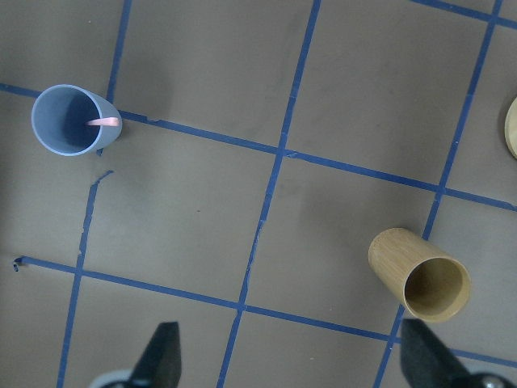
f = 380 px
1. Test item: indicate whether the tan wooden cylinder is located left or right of the gripper. Return JSON.
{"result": "right"}
2. How far should I advance the hand so its fingertips are level with the tan wooden cylinder? [cm] Return JSON.
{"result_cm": 31.0}
